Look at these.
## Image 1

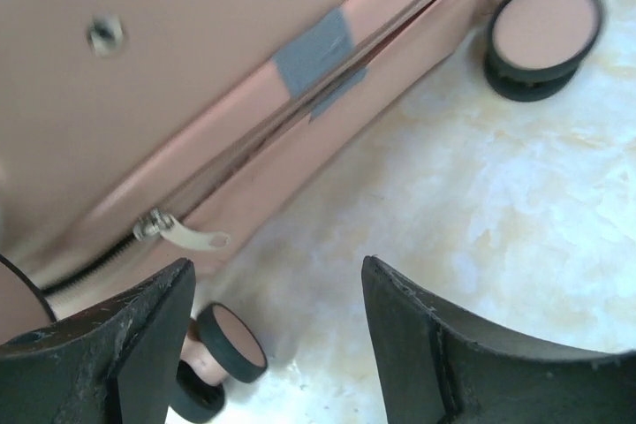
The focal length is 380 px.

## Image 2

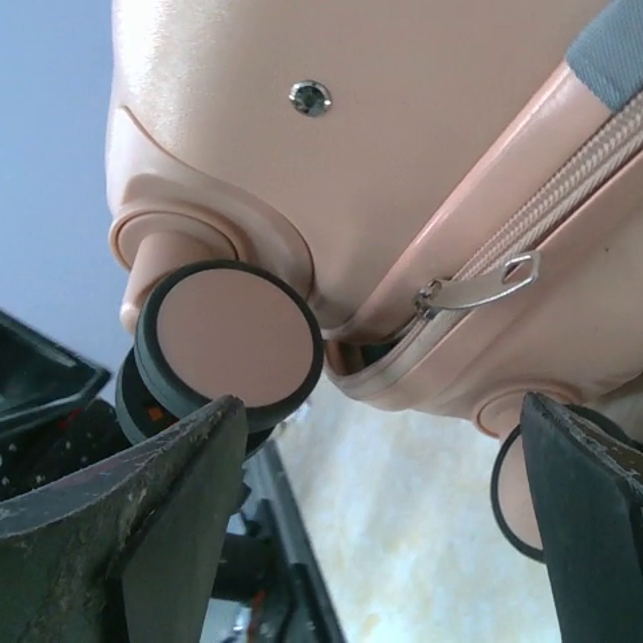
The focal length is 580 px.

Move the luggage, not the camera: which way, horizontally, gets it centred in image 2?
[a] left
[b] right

a

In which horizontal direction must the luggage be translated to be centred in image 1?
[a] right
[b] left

a

